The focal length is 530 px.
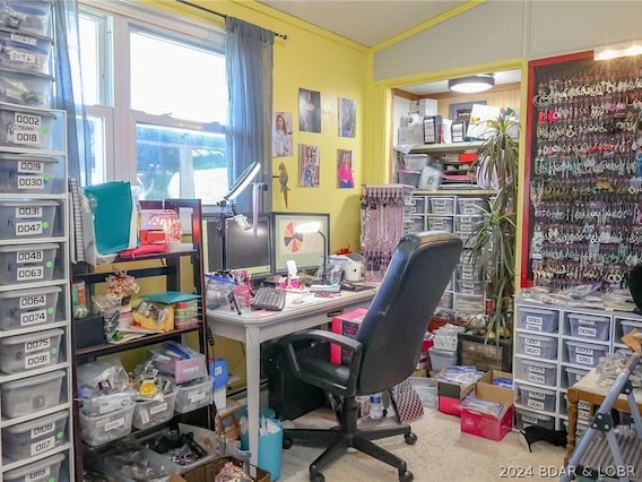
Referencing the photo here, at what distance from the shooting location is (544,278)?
128 inches

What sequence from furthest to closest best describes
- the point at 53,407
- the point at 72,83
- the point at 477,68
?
the point at 477,68 → the point at 72,83 → the point at 53,407

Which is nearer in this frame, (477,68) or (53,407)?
(53,407)

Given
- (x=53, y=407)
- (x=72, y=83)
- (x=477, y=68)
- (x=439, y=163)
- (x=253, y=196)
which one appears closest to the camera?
(x=53, y=407)

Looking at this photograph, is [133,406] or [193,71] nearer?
[133,406]

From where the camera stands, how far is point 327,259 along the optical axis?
3.27m

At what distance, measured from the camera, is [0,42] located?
1.72m

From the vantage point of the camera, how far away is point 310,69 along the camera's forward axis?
3532 millimetres

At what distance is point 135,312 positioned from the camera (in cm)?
225

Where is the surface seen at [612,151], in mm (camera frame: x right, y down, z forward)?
(1612, -498, 2942)

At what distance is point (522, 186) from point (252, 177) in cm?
171

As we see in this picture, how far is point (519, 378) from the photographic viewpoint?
2.89 meters

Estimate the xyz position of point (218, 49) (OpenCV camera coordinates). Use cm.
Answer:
(-58, -109, 299)

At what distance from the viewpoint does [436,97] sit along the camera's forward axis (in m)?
4.70

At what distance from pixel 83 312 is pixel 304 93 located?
2110mm

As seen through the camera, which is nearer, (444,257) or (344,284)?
(444,257)

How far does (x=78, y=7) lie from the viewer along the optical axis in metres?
2.30

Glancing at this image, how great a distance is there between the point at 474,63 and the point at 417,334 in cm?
205

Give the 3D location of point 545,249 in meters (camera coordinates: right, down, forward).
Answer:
(1.36, 0.05, 3.22)

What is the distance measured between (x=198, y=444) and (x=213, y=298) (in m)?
0.65

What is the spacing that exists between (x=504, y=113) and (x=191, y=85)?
217cm

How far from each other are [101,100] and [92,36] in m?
0.30

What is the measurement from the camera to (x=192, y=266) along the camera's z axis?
265 cm
